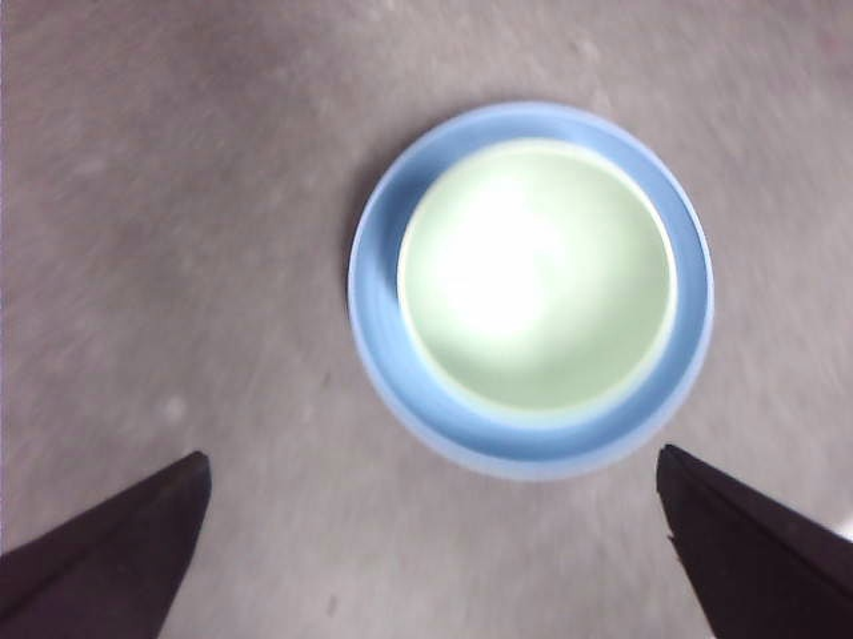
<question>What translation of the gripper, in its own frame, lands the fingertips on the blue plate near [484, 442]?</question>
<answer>1.0 inches to the right, 4.2 inches down, 7.1 inches forward.</answer>
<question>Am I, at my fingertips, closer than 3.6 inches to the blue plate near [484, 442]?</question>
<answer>No.</answer>
